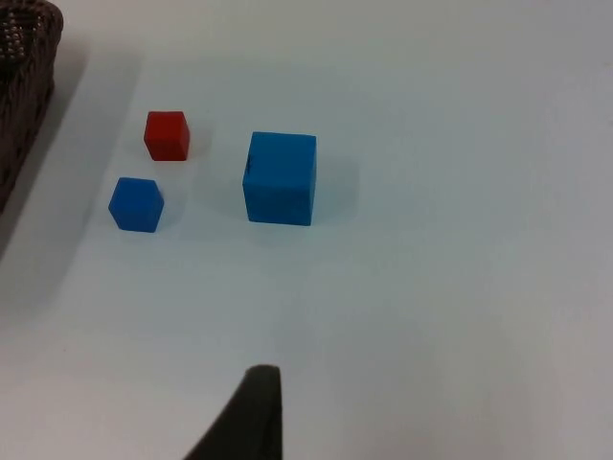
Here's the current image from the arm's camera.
* **straight-line distance the point at (555, 214) to the point at (208, 241) (mm):** 267
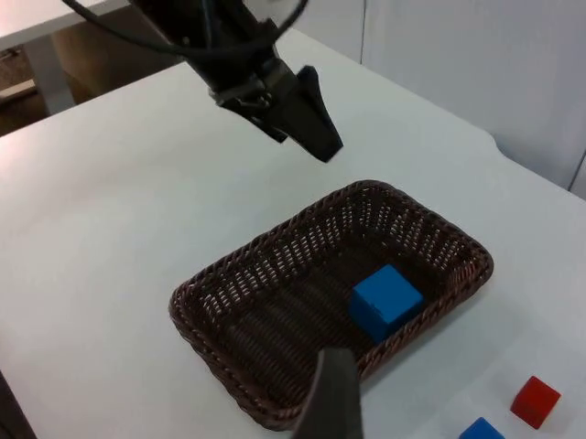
* **straight-line distance the point at (48, 288) to the point at (447, 186) (mm):** 518
